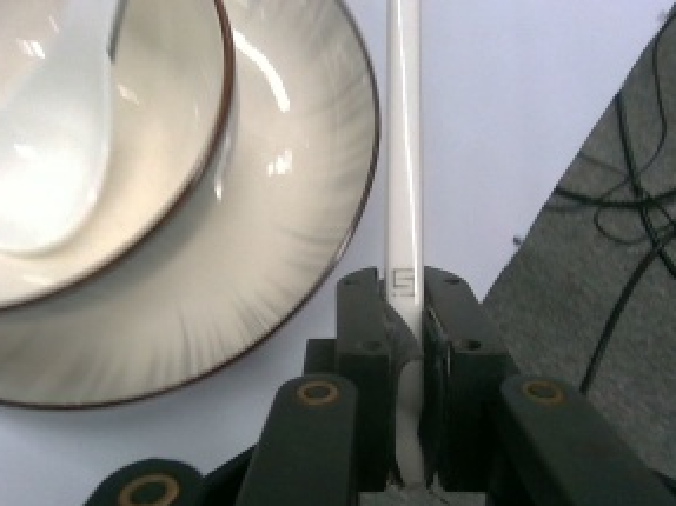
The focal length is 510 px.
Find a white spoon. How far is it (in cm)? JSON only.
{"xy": [31, 182], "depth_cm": 15.6}
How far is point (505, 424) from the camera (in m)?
0.069
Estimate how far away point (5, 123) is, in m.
0.155
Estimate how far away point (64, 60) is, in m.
0.143
